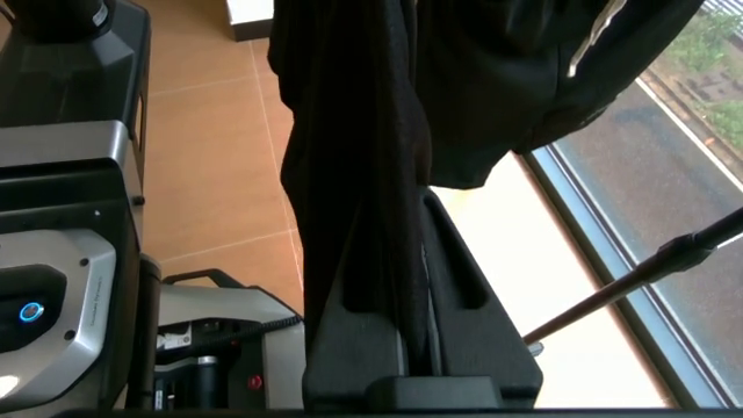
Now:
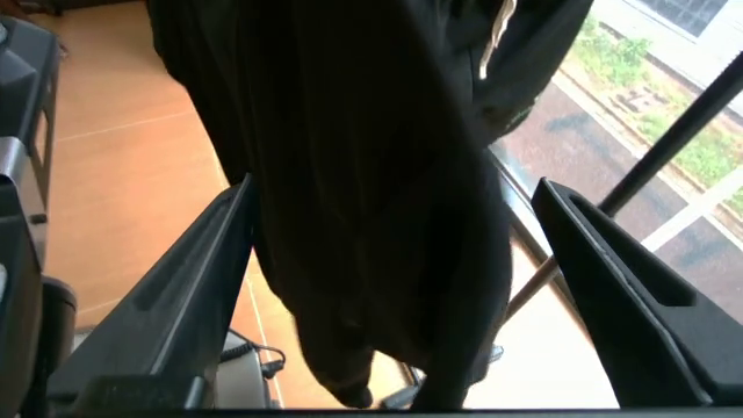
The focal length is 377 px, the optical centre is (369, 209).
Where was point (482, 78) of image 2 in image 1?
[570, 76]
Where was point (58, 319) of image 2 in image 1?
[149, 291]
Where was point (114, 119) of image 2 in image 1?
[173, 81]
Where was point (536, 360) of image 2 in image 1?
[576, 360]
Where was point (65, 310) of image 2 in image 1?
[153, 283]
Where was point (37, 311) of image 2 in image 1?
[137, 288]
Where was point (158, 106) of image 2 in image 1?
[215, 70]
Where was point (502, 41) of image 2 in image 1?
[600, 38]
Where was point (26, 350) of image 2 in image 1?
[131, 324]
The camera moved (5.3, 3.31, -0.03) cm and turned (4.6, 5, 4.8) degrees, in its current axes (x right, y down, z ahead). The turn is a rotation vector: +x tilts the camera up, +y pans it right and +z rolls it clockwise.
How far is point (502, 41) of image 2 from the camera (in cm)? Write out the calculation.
Same point in image 1: (600, 38)
Lens distortion: small
Corrected for the turn = (600, 38) rotated by (-4.6, -5, -4.8) degrees = (538, 64)
Parallax in x = 538 - 502 = 36 px
Pixels from centre = 538 - 369 = 169 px
Depth = (focal length * move right - pixels from centre * move ahead) / parallax = (377 * 5.3 - 169 * (-0.03)) / 36 = (1998.1 - (-5.07)) / 36 = 2003.17 / 36 = 55.6 cm
